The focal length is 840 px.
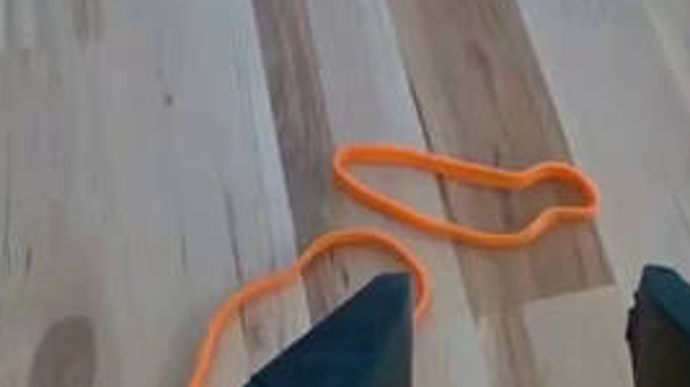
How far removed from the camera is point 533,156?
257 millimetres

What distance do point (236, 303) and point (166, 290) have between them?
0.02 m

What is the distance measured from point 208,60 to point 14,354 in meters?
0.10

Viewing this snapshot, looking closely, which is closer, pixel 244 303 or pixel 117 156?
pixel 244 303

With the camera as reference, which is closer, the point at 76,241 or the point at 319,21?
the point at 76,241

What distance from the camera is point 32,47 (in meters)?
0.28

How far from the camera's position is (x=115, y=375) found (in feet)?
0.77

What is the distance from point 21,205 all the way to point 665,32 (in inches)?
8.29

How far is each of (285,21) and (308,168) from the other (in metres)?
0.06

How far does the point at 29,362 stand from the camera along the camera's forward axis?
0.24m

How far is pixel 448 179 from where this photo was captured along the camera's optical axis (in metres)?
0.25

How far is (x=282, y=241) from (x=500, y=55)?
9.4 cm

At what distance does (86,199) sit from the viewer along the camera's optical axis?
0.26 meters

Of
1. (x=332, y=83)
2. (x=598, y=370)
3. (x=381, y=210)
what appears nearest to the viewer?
(x=598, y=370)

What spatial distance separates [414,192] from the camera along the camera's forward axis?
9.95 inches

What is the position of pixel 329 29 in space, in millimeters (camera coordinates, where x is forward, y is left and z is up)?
(280, 4, 54)

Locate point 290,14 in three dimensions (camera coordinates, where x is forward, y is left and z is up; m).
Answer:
(0.283, 0.017, 0.060)

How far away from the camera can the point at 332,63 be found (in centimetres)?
27.4

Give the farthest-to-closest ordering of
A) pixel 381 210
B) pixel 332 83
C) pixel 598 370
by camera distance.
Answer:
1. pixel 332 83
2. pixel 381 210
3. pixel 598 370

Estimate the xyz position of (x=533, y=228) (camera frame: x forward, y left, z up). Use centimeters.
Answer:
(24.3, -5.6, -1.0)

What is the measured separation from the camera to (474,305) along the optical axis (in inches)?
9.34

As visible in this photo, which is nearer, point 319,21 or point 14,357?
point 14,357

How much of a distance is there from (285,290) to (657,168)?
119 mm
